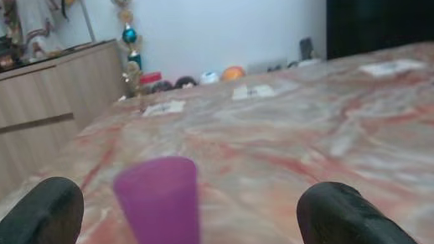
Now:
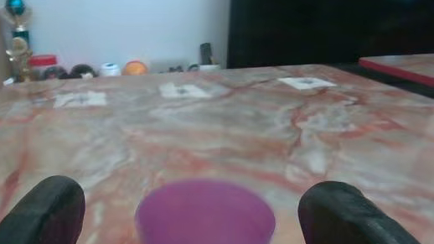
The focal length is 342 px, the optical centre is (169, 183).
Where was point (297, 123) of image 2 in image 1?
[347, 112]
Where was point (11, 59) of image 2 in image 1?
[127, 79]
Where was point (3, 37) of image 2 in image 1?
[121, 63]
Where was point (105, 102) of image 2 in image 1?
[181, 109]
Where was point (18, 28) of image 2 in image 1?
[132, 54]
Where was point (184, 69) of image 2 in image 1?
[283, 67]
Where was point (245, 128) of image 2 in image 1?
[291, 121]
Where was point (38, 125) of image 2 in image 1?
[125, 131]
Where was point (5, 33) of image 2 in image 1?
[123, 59]
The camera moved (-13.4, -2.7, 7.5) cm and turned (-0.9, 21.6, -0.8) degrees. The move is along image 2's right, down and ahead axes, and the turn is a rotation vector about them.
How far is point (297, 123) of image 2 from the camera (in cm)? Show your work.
In image 1: (347, 112)
Lens distortion: small
With the camera's turn undone = (347, 112) rotated by (0.9, -21.6, 0.8) degrees = (205, 116)
Disparity in x = 205 - 297 = -92 px
Pixels from centre = 205 - 169 = 36 px
Depth = (focal length * move right - pixels from centre * move ahead) / disparity = (342 * (-13.4) - 36 * 7.5) / (-92) = (-4582.8 - 270) / (-92) = -4852.8 / (-92) = 52.7 cm
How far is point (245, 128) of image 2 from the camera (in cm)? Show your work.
In image 1: (291, 121)
Lens distortion: small
With the camera's turn undone = (291, 121) rotated by (0.9, -21.6, 0.8) degrees = (158, 120)
Disparity in x = 158 - 245 = -87 px
Pixels from centre = 158 - 169 = -11 px
Depth = (focal length * move right - pixels from centre * move ahead) / disparity = (342 * (-13.4) - (-11) * 7.5) / (-87) = (-4582.8 - (-82.5)) / (-87) = -4500.3 / (-87) = 51.7 cm
